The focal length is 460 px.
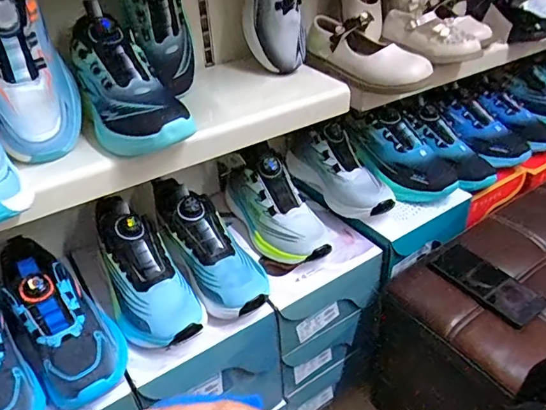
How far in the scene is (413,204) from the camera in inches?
30.82

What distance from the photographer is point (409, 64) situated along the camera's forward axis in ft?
2.241

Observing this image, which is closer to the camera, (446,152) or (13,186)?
(13,186)

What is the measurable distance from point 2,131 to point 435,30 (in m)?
0.648

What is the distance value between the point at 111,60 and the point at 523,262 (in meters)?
0.741

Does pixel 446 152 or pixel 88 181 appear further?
pixel 446 152

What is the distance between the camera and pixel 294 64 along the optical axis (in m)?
0.694

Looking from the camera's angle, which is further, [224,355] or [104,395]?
[224,355]

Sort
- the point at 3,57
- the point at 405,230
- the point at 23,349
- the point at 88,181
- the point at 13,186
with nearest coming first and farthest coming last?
1. the point at 13,186
2. the point at 3,57
3. the point at 88,181
4. the point at 23,349
5. the point at 405,230

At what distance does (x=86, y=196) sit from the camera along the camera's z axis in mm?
519

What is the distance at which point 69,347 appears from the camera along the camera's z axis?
539mm

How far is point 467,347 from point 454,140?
393 mm

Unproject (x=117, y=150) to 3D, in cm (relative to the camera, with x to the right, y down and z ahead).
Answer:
(-17.5, -6.1, 51.5)

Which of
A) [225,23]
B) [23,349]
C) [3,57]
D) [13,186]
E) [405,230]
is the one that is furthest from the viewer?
[405,230]

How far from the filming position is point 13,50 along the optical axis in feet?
1.517

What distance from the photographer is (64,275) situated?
1.947 ft

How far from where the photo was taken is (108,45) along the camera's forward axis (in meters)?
0.512

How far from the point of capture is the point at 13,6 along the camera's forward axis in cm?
44.4

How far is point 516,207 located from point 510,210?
14 millimetres

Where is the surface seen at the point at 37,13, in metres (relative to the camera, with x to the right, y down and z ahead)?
(-0.240, -0.194, 0.466)

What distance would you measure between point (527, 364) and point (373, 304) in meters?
0.236

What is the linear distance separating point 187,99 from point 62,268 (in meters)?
0.348

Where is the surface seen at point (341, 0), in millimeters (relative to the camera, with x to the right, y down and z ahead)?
(116, -346, 776)
